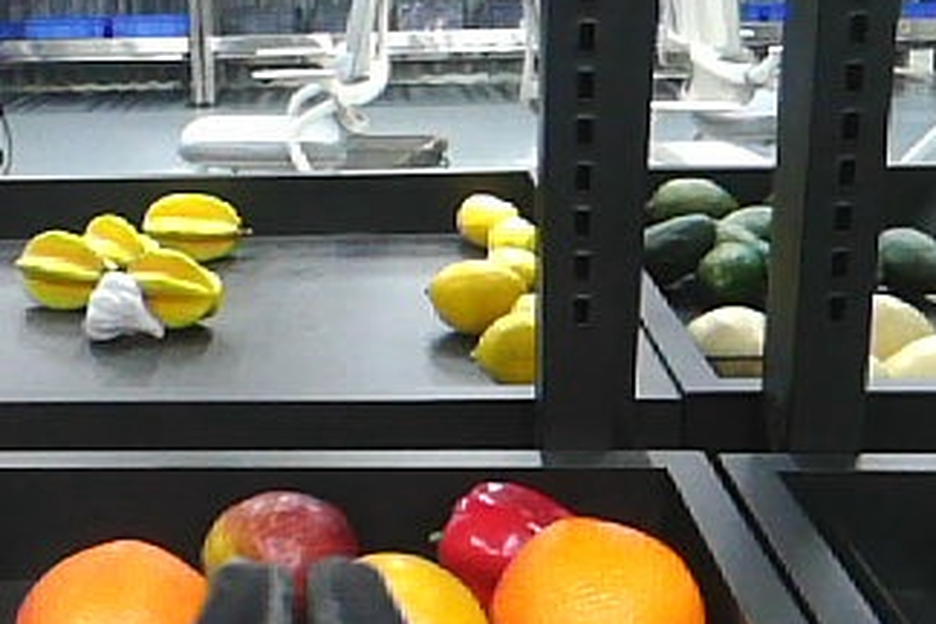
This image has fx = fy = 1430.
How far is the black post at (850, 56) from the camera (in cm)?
71.5
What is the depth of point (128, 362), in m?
1.166
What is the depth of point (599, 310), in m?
0.775
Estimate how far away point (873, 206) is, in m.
0.746
